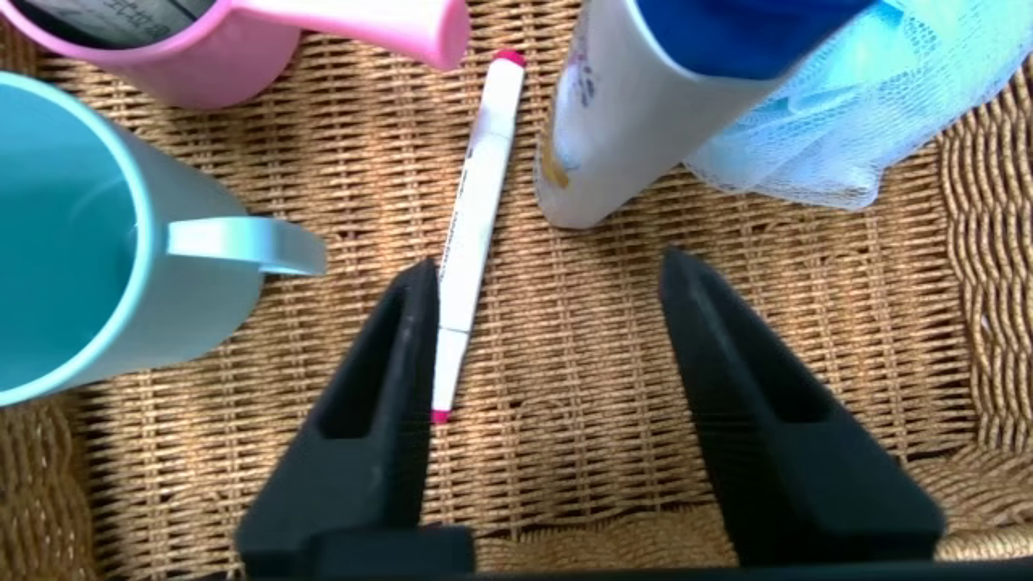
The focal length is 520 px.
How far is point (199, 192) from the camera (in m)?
0.153
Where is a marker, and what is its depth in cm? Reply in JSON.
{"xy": [470, 226], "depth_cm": 21.8}
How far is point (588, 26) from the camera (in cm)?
10.2
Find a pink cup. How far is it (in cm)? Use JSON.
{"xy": [226, 39], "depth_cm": 17.5}
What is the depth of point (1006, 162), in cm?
20.9
